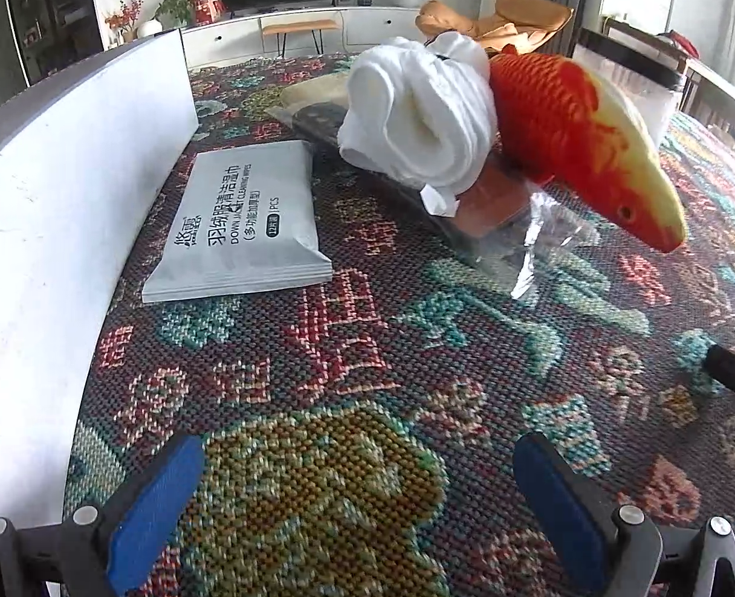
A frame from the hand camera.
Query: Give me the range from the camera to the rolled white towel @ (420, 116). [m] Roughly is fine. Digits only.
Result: 0.15
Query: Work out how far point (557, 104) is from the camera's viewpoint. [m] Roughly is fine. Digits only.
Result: 0.16
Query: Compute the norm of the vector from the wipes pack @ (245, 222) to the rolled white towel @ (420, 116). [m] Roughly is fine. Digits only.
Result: 0.09
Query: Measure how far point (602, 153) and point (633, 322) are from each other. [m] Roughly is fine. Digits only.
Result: 0.09
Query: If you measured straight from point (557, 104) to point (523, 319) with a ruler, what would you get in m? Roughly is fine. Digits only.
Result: 0.12
